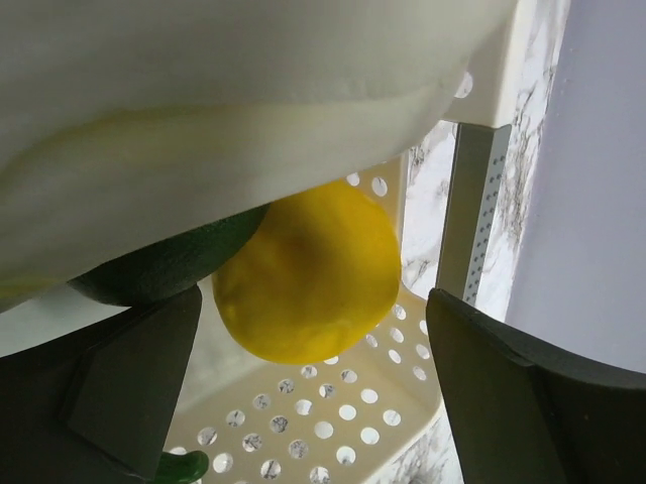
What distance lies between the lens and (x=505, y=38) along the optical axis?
11.2cm

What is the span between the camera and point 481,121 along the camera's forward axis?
12.7cm

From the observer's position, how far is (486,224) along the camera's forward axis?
0.142 m

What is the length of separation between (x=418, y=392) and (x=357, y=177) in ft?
0.356

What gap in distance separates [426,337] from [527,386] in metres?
0.106

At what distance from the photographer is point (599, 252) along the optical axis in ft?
1.156

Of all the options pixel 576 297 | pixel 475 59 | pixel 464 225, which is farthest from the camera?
pixel 576 297

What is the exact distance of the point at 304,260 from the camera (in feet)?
0.440

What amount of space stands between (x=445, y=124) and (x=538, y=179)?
17.4 cm

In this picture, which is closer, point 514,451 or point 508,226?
point 514,451

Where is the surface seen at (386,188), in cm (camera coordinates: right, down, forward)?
(2.5, -2.4, 16.4)

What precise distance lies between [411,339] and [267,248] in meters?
0.088

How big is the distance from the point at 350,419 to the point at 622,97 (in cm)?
30.2

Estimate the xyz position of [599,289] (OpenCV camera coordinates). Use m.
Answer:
(0.257, 0.040, 0.367)

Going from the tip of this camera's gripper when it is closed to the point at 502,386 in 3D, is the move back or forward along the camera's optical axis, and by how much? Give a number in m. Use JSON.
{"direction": "back", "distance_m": 0.066}

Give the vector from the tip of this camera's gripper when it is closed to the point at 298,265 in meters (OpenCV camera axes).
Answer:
(-0.003, -0.012, -0.015)

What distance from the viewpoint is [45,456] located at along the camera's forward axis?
0.230ft

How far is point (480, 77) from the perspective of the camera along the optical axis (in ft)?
0.401

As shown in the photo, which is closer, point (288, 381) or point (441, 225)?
point (288, 381)

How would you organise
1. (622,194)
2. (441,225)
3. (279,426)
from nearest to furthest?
1. (279,426)
2. (441,225)
3. (622,194)

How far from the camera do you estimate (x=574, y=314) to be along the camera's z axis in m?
0.398

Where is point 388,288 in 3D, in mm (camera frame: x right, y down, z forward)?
(23, 15, 145)

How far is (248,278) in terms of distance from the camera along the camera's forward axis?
0.138m

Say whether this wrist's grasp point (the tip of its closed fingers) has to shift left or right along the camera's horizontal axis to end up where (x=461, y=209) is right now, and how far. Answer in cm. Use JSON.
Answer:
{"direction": "right", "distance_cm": 5.5}

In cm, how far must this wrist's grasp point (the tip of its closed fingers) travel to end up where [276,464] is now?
8.2

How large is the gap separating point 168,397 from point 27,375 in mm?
60
